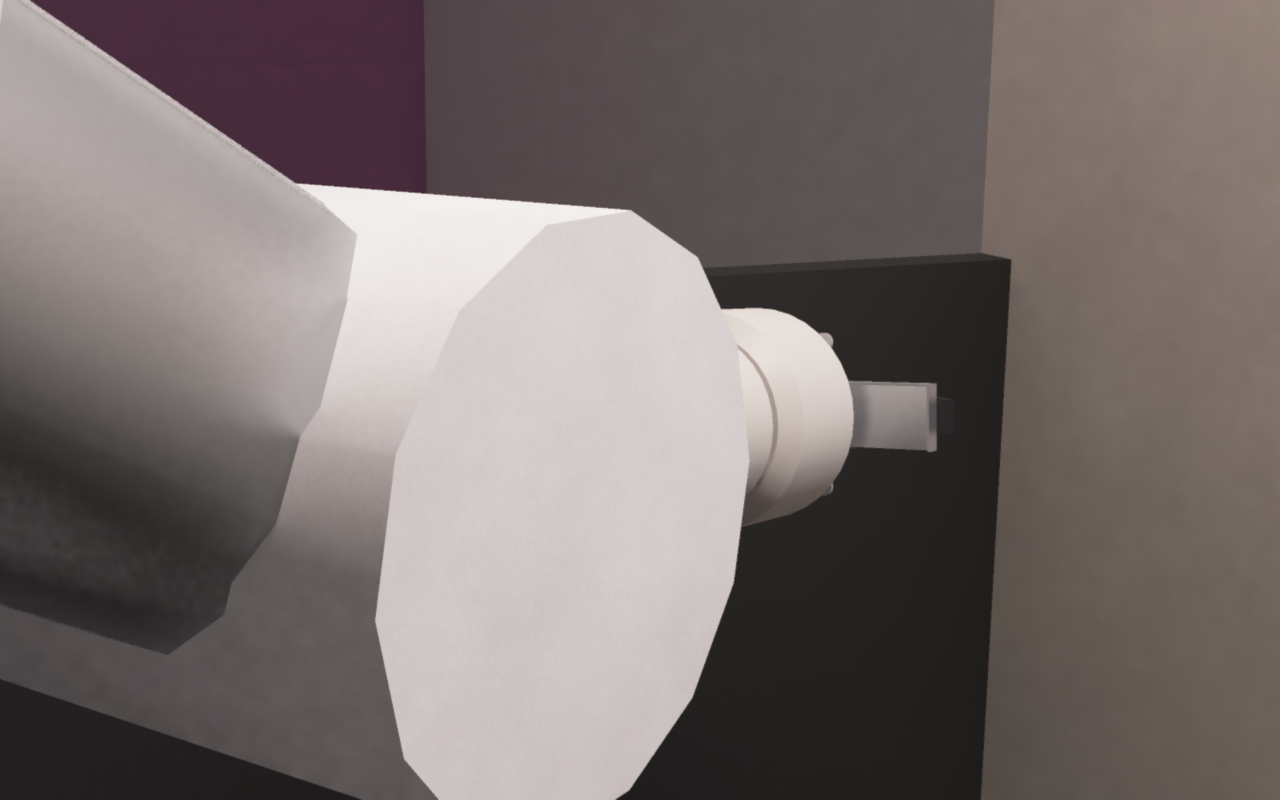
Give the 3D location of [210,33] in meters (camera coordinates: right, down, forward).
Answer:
(-0.952, -0.812, 3.805)

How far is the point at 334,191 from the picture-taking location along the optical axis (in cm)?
31.5

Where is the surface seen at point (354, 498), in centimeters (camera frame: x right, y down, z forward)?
(-4.1, 1.4, 24.8)

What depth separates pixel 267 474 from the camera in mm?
252

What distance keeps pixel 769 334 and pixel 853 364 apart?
0.227 meters

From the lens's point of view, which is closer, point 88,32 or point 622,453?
point 622,453

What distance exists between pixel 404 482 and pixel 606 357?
0.052m

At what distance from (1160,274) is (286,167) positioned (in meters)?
3.587

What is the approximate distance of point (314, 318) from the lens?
257mm

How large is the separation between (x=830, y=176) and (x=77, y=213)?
3252 millimetres

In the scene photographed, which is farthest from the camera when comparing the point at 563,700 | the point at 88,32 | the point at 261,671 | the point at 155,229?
the point at 88,32

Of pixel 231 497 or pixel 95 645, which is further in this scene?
pixel 95 645

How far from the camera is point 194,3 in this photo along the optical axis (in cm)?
376.6

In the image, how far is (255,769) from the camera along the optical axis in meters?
0.582

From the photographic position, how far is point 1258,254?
0.552m

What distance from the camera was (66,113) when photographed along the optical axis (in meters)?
0.219

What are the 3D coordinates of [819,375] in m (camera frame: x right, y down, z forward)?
(0.045, -0.006, 0.433)

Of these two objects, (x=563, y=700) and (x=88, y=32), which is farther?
(x=88, y=32)

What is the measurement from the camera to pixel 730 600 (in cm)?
64.8

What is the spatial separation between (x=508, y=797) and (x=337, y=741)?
0.032 m

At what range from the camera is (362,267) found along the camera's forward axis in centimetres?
27.1

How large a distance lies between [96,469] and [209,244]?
0.035 meters

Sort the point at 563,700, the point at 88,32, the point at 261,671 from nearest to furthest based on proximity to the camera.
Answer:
the point at 261,671
the point at 563,700
the point at 88,32
